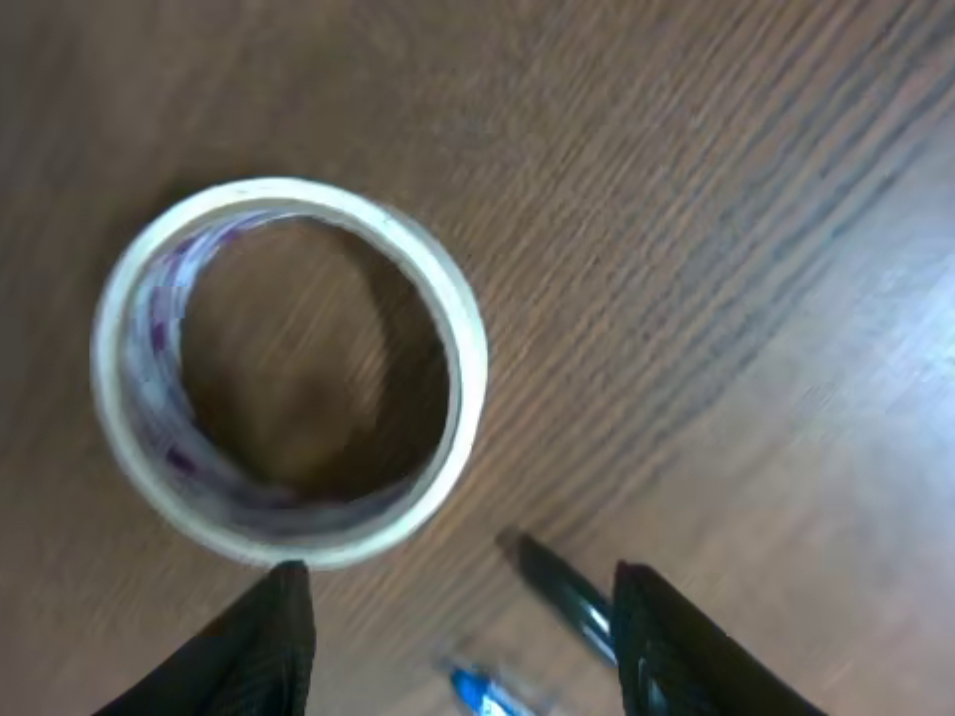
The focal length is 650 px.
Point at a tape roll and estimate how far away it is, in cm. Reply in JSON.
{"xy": [239, 516], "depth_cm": 16.0}
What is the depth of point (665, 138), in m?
0.15
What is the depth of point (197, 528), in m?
0.15
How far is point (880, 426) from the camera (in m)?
0.16
